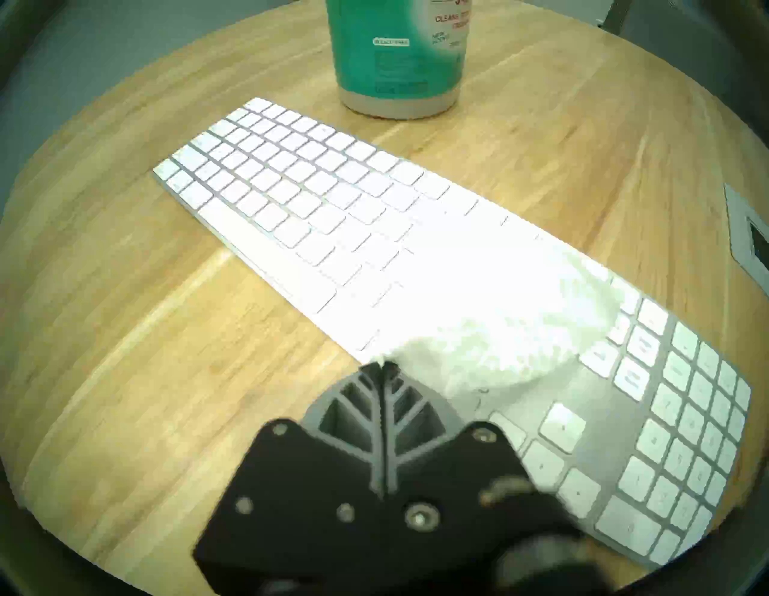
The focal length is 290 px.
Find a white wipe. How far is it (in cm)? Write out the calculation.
Location: (506, 309)
Opposite edges: (417, 278), (576, 356)
Size in pixels = √((576 - 417)² + (356 - 278)²) = 177 px
Real size ≈ 8.0 cm
Distance from the camera = focal length · real size / size in pixels = 290 · 8.0 / 177 = 13.1 cm
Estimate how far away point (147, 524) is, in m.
0.09
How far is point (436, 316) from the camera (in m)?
0.13
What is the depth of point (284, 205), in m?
0.17
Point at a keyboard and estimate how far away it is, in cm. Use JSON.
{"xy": [631, 435], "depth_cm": 10.2}
